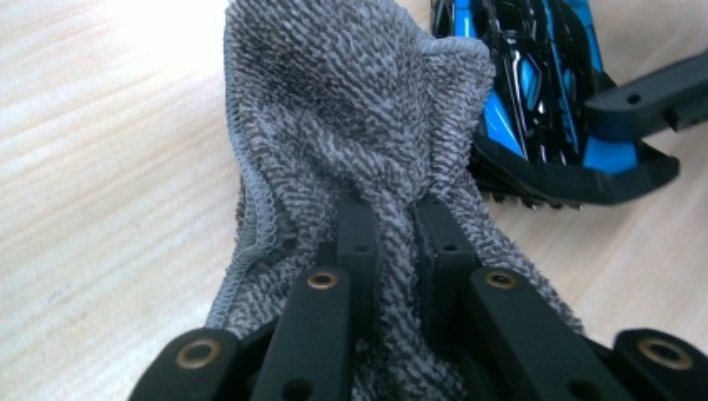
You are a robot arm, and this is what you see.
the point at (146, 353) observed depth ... 0.10 m
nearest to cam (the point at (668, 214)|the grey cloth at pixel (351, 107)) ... The grey cloth at pixel (351, 107)
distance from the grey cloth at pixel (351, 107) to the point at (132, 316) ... 0.09 m
